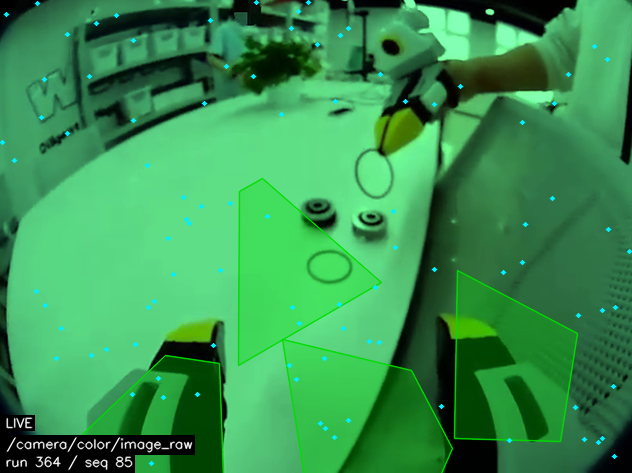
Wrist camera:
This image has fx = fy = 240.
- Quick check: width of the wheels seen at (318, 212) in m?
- 0.040 m
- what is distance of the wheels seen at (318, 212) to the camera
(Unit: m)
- 0.275 m
